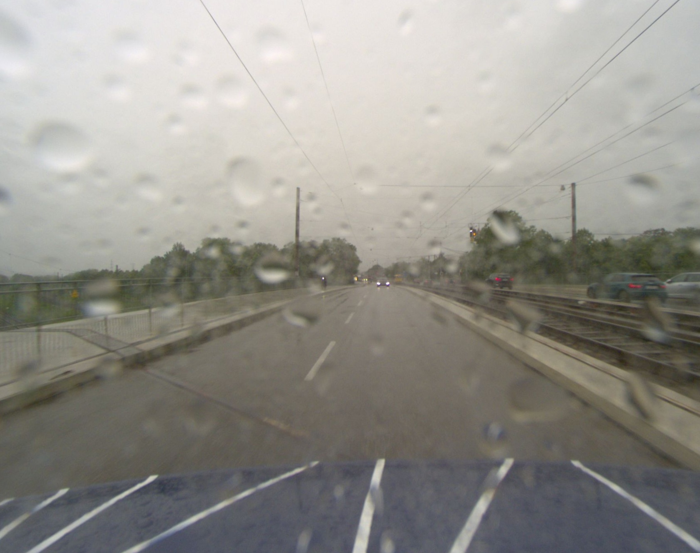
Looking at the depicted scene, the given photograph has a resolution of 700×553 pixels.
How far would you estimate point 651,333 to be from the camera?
7537 mm

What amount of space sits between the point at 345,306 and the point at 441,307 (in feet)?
17.0

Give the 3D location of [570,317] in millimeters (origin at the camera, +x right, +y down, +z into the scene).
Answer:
(6681, 1213, 10898)

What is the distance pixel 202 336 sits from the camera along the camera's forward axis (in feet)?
31.6

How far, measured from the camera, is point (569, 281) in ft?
131

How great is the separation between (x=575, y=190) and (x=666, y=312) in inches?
1317

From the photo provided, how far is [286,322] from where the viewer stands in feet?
42.8

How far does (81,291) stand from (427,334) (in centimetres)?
1036

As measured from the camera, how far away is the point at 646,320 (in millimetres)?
10427

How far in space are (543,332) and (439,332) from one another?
7.85ft

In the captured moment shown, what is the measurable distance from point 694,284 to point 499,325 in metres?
13.9

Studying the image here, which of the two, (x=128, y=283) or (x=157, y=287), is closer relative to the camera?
(x=128, y=283)

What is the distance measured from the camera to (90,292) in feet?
40.8

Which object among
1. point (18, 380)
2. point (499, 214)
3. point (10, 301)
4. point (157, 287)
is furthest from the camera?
point (499, 214)

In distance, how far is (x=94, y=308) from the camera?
12.6 metres

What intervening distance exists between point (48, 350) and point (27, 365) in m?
1.41

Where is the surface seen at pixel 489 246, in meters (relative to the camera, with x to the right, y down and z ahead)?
(27.27, -5.85, 70.87)

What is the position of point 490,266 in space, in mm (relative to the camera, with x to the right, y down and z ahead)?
(26209, -1861, 67803)

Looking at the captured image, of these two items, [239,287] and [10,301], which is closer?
[10,301]

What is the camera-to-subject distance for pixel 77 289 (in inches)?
470

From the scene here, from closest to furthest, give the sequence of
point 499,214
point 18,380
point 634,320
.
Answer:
point 18,380, point 634,320, point 499,214

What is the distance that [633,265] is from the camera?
217 feet

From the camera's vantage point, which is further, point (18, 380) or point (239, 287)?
point (239, 287)
